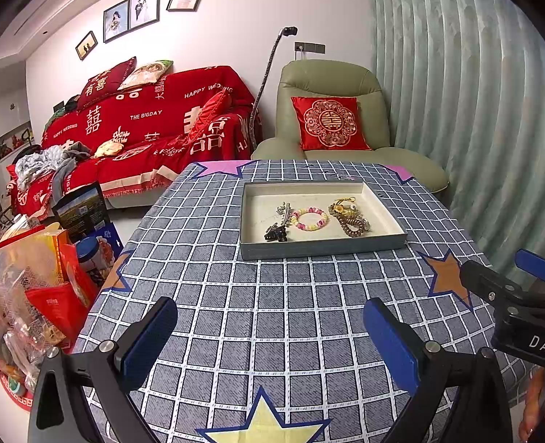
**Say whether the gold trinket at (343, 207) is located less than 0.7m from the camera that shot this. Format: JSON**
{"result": true}

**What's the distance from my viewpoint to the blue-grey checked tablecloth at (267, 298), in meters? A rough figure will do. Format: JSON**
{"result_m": 0.29}

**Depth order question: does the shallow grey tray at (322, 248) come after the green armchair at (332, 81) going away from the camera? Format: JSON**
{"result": false}

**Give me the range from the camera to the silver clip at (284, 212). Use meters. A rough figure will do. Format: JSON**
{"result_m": 0.45}

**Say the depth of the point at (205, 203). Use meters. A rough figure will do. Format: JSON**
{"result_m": 0.49}

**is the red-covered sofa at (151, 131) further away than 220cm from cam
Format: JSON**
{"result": false}

